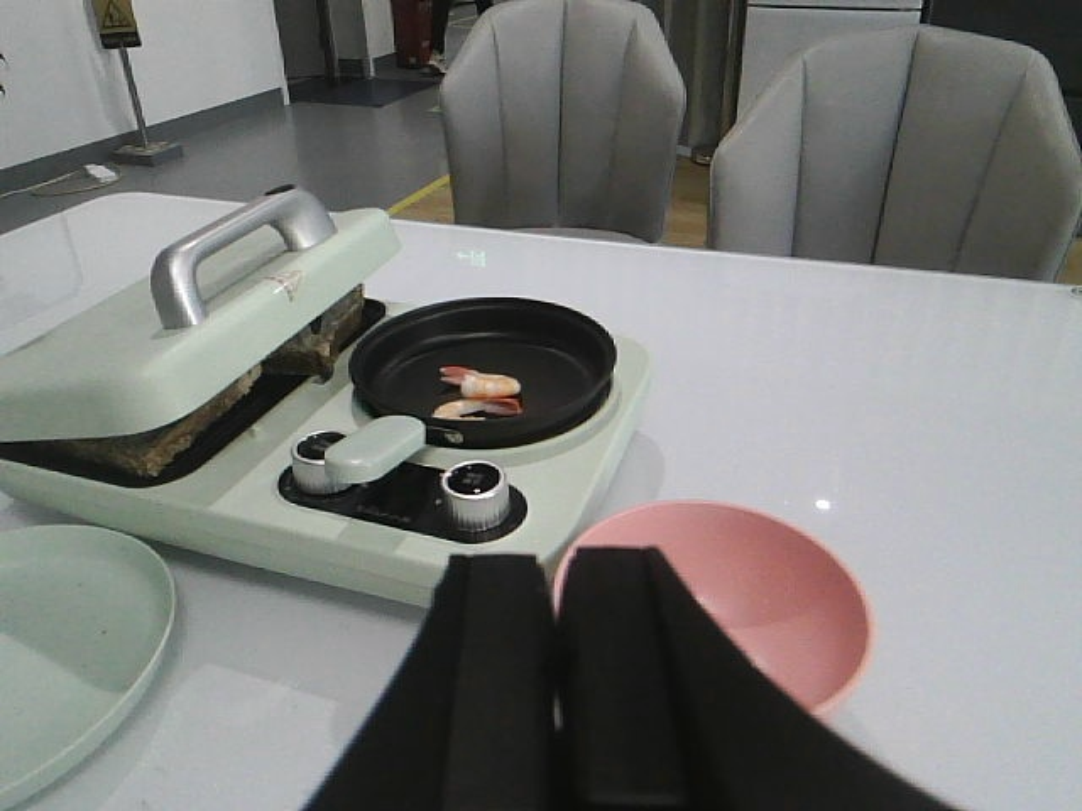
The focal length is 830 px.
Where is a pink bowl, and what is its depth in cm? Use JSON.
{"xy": [768, 583], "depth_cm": 40.8}
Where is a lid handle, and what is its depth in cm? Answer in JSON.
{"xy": [291, 212], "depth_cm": 50.4}
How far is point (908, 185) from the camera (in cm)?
120.1
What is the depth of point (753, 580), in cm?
41.4
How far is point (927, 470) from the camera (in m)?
0.536
